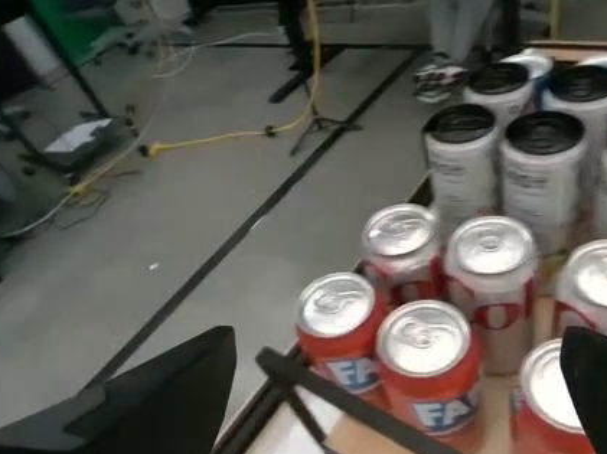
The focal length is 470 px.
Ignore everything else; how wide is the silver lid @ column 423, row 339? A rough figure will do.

5 cm.

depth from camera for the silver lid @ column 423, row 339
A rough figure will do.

28 cm.

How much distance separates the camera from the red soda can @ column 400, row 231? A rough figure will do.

35 cm.

